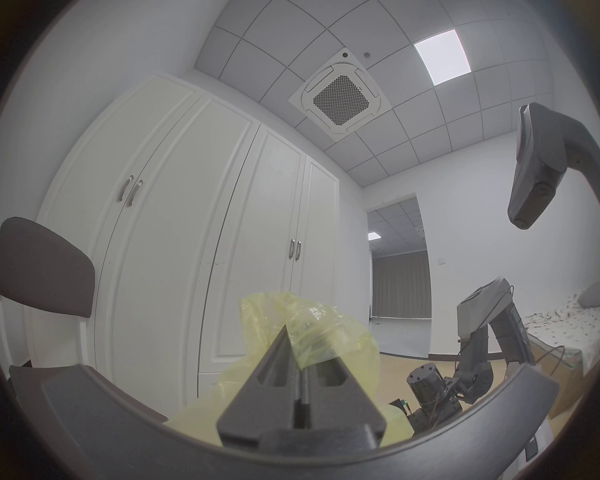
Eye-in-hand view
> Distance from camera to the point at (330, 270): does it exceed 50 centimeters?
Yes
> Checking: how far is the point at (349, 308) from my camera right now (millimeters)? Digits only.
2038
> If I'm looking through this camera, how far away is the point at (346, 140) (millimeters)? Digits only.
2090
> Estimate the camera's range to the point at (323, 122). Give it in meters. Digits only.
1.851
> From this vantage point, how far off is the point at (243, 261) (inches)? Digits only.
26.8
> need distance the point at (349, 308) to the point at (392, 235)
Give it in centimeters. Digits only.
390.5
